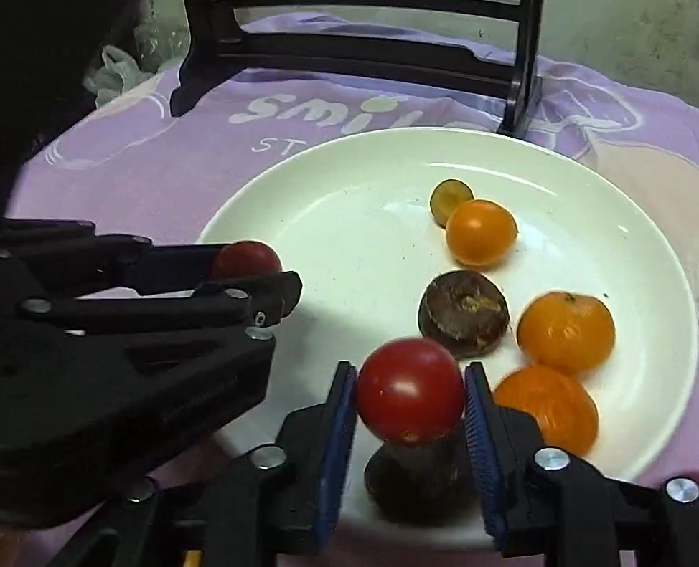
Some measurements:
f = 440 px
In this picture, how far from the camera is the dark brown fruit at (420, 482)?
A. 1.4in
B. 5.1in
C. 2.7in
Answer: B
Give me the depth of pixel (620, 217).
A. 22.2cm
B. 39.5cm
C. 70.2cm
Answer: A
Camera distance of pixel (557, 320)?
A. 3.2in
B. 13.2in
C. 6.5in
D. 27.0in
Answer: C
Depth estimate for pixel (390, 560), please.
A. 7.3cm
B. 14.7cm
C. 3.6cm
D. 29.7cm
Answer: B
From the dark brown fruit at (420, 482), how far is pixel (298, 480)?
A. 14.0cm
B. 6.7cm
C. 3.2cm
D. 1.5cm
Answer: B
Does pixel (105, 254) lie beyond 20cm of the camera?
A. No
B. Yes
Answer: A
